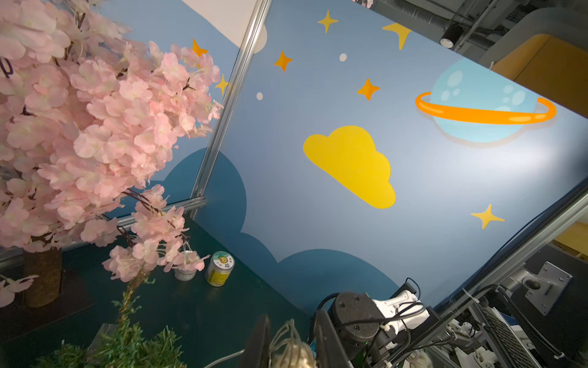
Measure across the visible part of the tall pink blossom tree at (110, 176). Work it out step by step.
Physical size ≈ 39.1 cm
Opposite edges: (110, 20), (110, 270)
Apparent size = 270 - 20 = 250 px
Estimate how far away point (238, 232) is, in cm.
91.2
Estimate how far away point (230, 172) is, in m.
0.866
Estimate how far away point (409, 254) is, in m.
0.696
